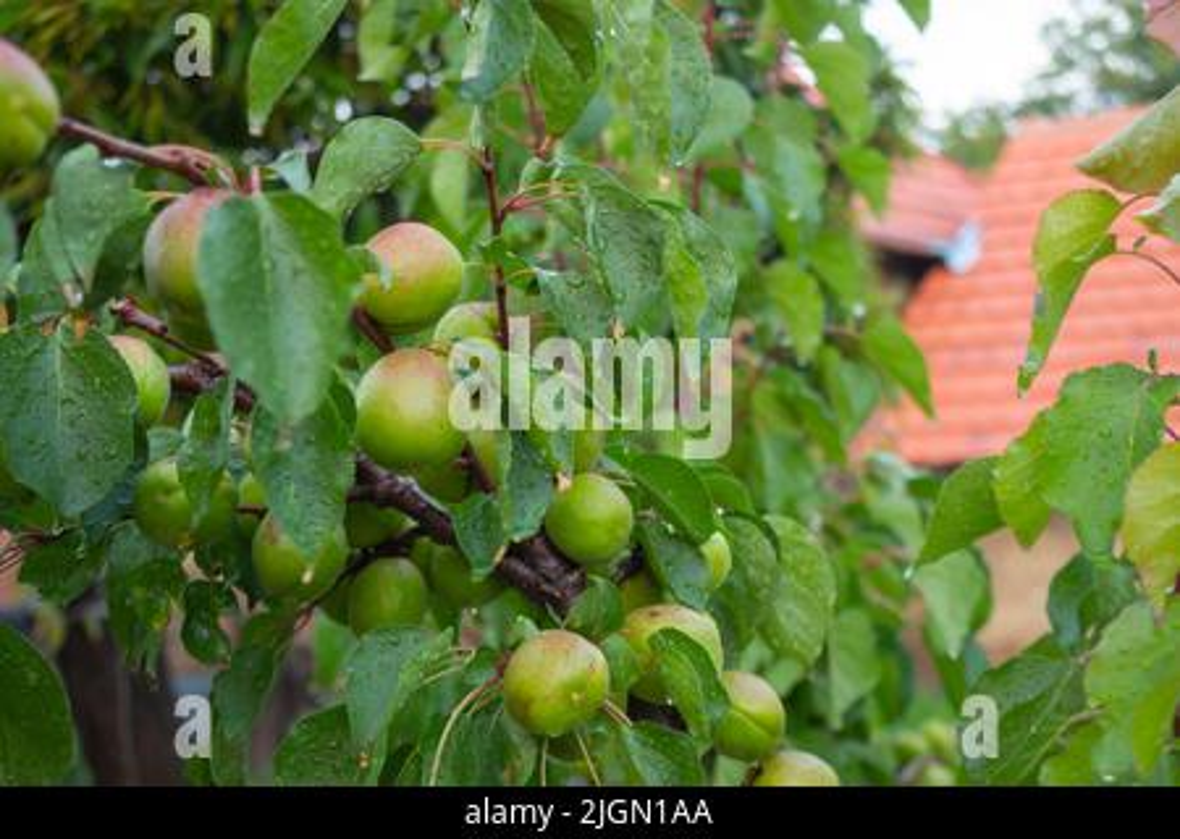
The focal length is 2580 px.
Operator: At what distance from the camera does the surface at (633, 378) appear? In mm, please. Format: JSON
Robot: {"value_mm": 1035}
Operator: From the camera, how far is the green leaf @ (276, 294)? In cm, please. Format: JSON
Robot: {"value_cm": 80.9}
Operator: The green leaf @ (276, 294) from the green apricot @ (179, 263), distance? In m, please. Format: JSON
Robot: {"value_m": 0.062}
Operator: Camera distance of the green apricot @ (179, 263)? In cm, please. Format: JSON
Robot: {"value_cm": 85.6}
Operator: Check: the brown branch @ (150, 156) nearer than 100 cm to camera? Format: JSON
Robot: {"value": true}
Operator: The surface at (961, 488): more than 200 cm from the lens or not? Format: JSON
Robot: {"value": false}
